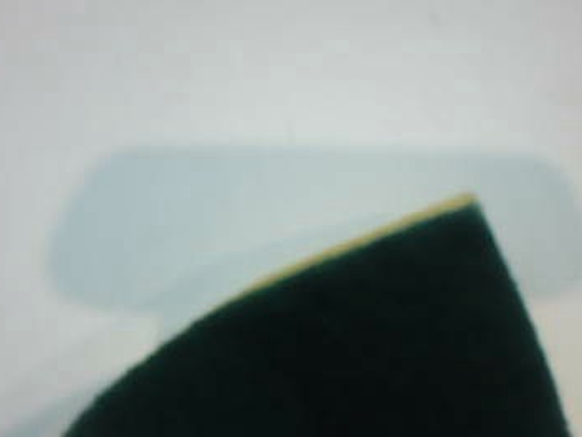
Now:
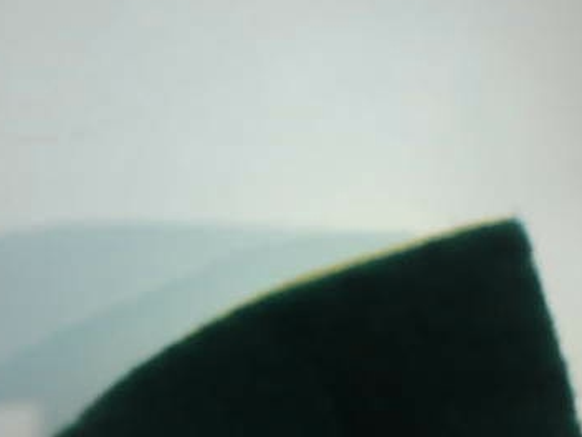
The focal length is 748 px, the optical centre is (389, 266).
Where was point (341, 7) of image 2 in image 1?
out of view
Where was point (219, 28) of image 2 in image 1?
out of view
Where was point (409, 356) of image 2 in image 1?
moved
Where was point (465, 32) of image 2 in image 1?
out of view
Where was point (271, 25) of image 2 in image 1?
out of view
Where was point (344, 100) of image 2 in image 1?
out of view
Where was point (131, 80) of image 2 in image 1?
out of view
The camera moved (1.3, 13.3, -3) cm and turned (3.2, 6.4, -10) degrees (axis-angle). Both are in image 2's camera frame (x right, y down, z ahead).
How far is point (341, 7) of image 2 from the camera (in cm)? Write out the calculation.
Match in image 1: out of view, so can't triangulate
Estimated depth ~ 13.1 cm
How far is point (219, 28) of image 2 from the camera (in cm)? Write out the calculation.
Match in image 1: out of view, so can't triangulate
Estimated depth ~ 12.1 cm
